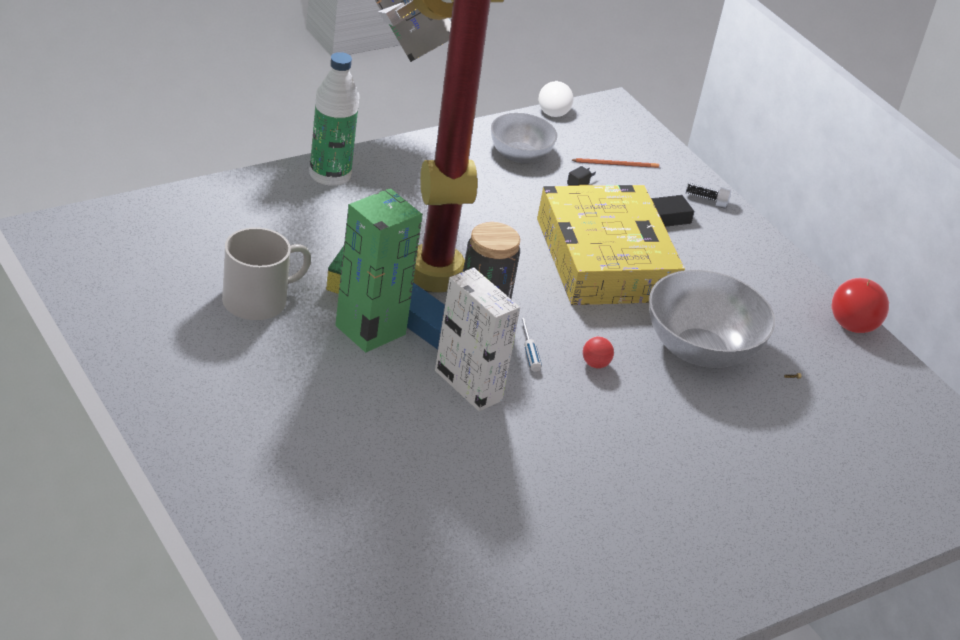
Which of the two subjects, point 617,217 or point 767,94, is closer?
point 617,217

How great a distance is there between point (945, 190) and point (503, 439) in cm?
85.5

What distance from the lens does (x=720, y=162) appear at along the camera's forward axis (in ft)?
9.838

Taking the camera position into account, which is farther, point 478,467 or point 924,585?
point 924,585

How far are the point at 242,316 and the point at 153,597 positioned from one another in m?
0.623

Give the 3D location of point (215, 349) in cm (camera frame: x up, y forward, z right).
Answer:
(-3.9, 220.7, -34.6)

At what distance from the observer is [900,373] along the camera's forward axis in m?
2.364

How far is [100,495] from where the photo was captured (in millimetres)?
1790

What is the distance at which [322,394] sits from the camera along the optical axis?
216.8 cm

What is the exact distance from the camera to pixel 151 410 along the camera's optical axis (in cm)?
210.2

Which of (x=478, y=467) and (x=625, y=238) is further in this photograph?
(x=625, y=238)

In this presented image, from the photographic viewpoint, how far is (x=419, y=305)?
2.282 metres

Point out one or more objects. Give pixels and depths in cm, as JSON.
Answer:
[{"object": "bottle", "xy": [334, 124], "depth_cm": 245.7}]

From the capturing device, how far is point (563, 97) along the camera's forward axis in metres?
2.722

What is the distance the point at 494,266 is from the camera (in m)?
2.233

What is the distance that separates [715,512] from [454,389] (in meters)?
0.375

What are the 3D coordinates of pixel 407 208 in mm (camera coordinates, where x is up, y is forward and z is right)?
(143, 2157, -93)

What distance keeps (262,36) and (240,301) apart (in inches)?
91.44
